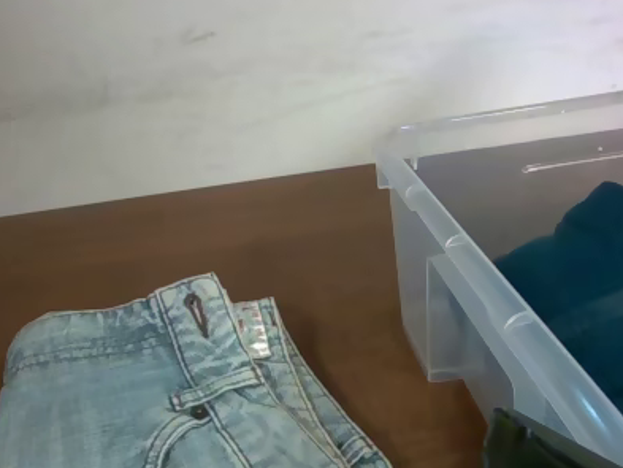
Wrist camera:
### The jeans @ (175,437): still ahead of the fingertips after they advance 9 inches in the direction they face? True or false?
False.

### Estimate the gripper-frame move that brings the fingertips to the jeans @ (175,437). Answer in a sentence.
It's 1.3 inches to the left, 5.0 inches down and 4.9 inches forward in the gripper's frame.

